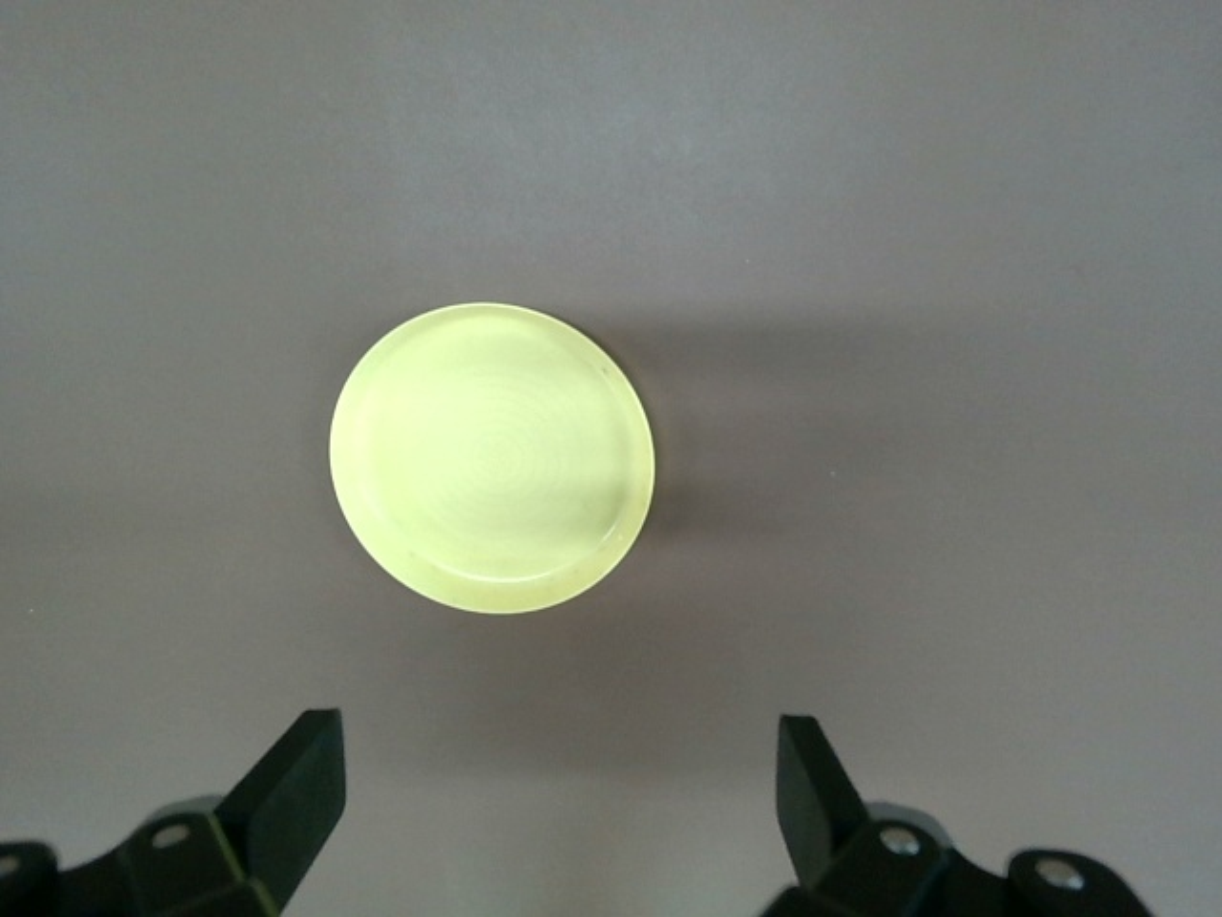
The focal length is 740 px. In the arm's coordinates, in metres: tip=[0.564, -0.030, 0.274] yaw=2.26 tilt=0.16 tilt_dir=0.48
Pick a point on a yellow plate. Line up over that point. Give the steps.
Yellow plate: pixel (493, 447)
Going straight down, the gripper lands at: (608, 434)
Error right in the image ≈ -0.067 m
Error up in the image ≈ -0.008 m
Image right, in the arm's axes = (cos(yaw), sin(yaw)) = (cos(2.26), sin(2.26)) = (-0.636, 0.772)
Image up, in the arm's axes = (-sin(yaw), cos(yaw)) = (-0.772, -0.636)
Move = error right * image right + error up * image up = -0.067 * (-0.636, 0.772) + (-0.008) * (-0.772, -0.636) = (0.049, -0.047) m
Goal = tip + move = (0.564, -0.030) + (0.049, -0.047) = (0.613, -0.077) m
Length of the move = sqrt(0.049^2 + (-0.047)^2) = 0.068 m
Lined up before the move (within 0.02 m)? 0.068 >= 0.02, so no
